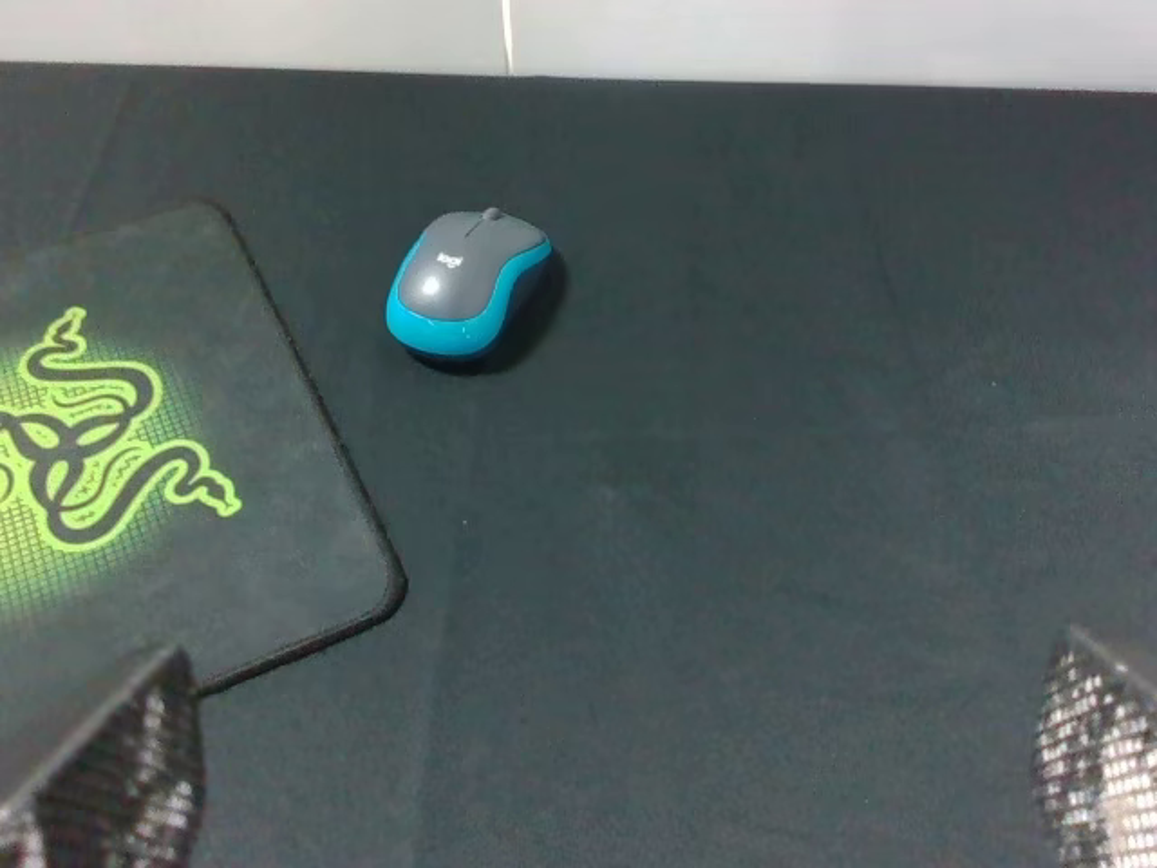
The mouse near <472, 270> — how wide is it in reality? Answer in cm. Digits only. 5.6
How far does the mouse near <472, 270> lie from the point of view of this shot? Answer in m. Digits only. 0.488
